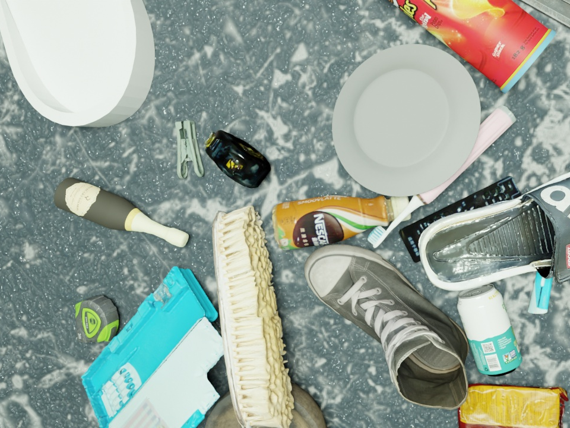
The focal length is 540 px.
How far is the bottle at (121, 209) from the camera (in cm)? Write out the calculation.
Edges: (56, 188), (187, 242)
Actual size across the line of sight ≈ 18.9 cm
Apparent size = √((187 − 56)² + (242 − 188)²) = 142 px
Depth = focal length × actual size ÷ apparent size = 540 × 18.9 ÷ 142 = 71.9 cm
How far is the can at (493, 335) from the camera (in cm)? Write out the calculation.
Edges: (475, 288), (503, 374)
Actual size across the line of sight ≈ 10.9 cm
Apparent size = √((503 − 475)² + (374 − 288)²) = 90 px
Depth = focal length × actual size ÷ apparent size = 540 × 10.9 ÷ 90 = 65.4 cm
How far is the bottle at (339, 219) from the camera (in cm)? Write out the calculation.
Edges: (272, 224), (408, 204)
Actual size across the line of sight ≈ 16.8 cm
Apparent size = √((408 − 272)² + (224 − 204)²) = 137 px
Depth = focal length × actual size ÷ apparent size = 540 × 16.8 ÷ 137 = 66.2 cm
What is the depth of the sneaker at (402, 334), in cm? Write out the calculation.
Edges: (324, 246), (460, 406)
Actual size across the line of sight ≈ 24.6 cm
Apparent size = √((460 − 324)² + (406 − 246)²) = 210 px
Depth = focal length × actual size ÷ apparent size = 540 × 24.6 ÷ 210 = 63.3 cm
